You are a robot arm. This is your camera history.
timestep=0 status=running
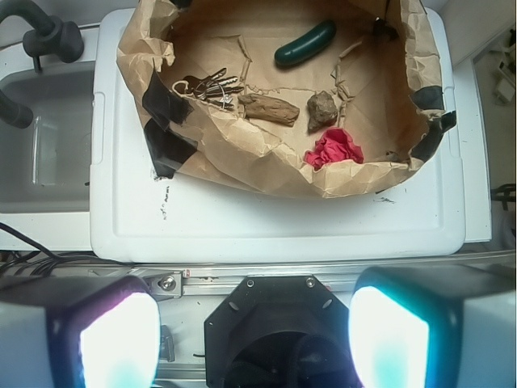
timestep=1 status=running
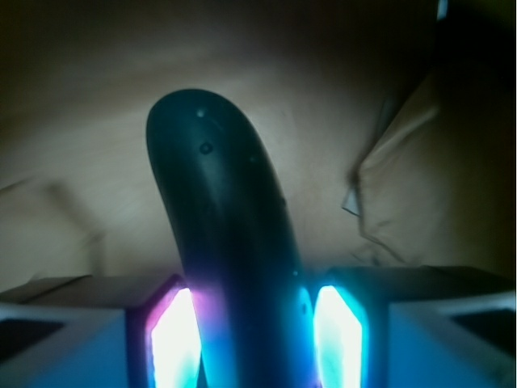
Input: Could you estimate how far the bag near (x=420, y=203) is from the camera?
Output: I'd estimate 106 millimetres.
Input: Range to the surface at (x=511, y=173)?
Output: Close to 100 millimetres.
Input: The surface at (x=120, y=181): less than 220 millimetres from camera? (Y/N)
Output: Y
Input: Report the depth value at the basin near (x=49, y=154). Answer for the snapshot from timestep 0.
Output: Approximately 295 millimetres.
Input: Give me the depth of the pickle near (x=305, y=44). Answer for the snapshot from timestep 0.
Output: Looks like 280 millimetres.
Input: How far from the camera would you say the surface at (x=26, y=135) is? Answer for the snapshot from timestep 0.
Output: Approximately 297 millimetres.
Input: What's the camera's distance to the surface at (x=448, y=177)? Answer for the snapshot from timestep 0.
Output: Around 284 millimetres.
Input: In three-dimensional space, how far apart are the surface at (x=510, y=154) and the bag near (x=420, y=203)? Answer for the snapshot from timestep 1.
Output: Somewhere around 43 millimetres.
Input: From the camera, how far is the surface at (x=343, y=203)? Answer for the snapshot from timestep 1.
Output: Estimated at 105 millimetres.
